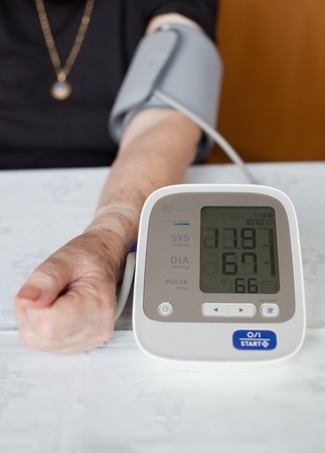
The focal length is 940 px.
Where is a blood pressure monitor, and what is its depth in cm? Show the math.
Position in the image: (219, 277)
Opposite edges: (209, 184), (225, 367)
Span in the image = √((225 - 209)² + (367 - 184)²) = 184 px
Physical span ≈ 13.4 cm
Depth = focal length · physical span / span in the image = 940 · 13.4 / 184 = 68.5 cm
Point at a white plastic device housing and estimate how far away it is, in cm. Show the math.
Position in the image: (211, 333)
Opposite edges: (213, 369), (219, 184)
Span in the image = √((219 - 213)² + (369 - 184)²) = 185 px
Physical span ≈ 13.0 cm
Depth = focal length · physical span / span in the image = 940 · 13.0 / 185 = 66.1 cm
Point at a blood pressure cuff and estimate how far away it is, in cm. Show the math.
Position in the image: (172, 78)
Opposite edges: (109, 123), (214, 46)
Span in the image = √((214 - 109)² + (123 - 46)²) = 130 px
Physical span ≈ 13.5 cm
Depth = focal length · physical span / span in the image = 940 · 13.5 / 130 = 97.6 cm
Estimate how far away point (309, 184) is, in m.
0.882
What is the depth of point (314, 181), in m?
0.886
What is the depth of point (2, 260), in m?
0.795
